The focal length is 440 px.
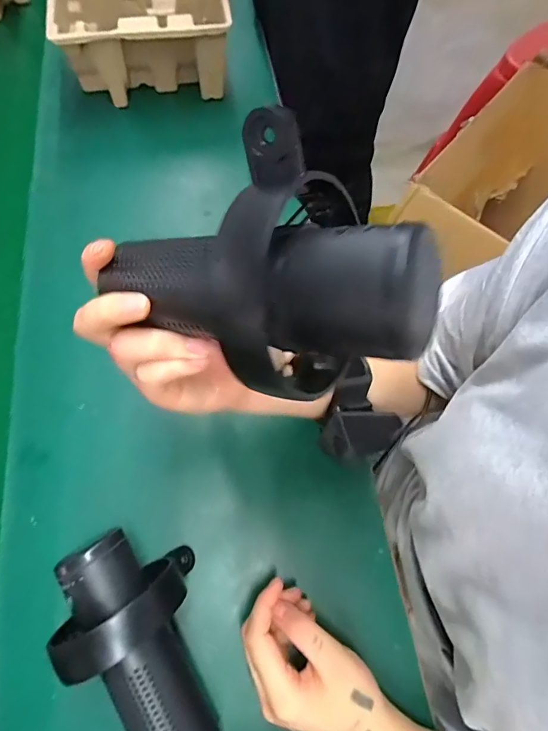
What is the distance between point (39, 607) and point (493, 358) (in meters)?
0.423

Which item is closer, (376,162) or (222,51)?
(222,51)

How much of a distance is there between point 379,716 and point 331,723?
1.42 inches

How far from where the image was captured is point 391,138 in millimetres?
1475

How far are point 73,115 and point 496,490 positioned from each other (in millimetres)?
645

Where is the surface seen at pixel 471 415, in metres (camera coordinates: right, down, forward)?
(0.121, 0.028, 0.286)

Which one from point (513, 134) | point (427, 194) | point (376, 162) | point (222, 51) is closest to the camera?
point (222, 51)

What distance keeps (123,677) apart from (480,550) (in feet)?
0.822

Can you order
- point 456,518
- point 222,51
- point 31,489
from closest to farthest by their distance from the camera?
point 456,518, point 31,489, point 222,51

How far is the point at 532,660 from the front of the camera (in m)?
0.239

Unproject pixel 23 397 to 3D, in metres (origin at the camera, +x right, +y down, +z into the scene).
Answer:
(-0.257, 0.029, 0.439)

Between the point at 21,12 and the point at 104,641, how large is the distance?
87.9 cm

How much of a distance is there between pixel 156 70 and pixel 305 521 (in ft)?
2.008

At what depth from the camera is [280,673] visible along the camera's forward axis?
328 millimetres

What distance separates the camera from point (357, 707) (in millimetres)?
332

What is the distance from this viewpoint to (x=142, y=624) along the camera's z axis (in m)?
0.315

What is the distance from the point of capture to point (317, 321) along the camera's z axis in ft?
0.584

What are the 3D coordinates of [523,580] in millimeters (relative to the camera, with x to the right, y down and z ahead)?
(126, 107, 247)

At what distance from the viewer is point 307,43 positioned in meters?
0.667

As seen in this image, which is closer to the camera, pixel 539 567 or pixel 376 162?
pixel 539 567

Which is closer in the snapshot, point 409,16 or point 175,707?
point 175,707

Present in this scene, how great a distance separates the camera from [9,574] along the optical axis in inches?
15.45

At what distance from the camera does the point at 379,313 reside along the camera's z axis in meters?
0.170
